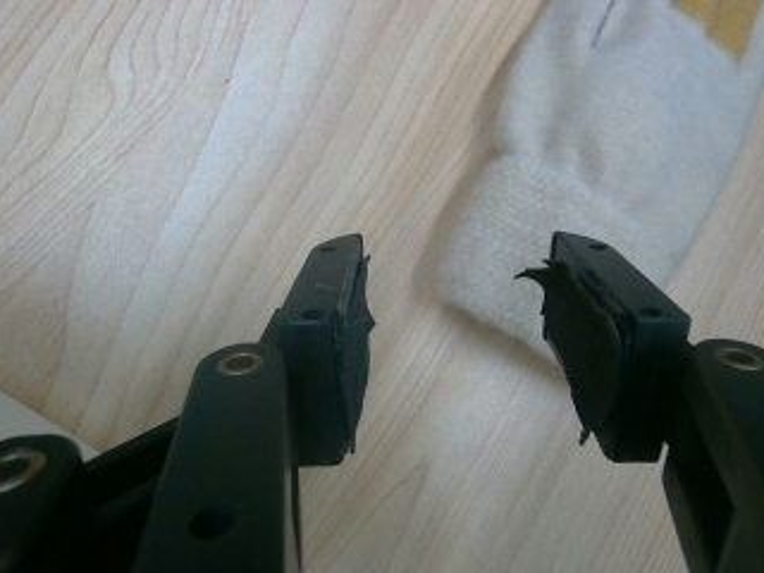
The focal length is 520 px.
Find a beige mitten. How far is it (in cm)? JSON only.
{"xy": [638, 75], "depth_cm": 17.1}
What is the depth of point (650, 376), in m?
0.079
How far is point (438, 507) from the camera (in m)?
0.168
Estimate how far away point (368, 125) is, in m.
0.183
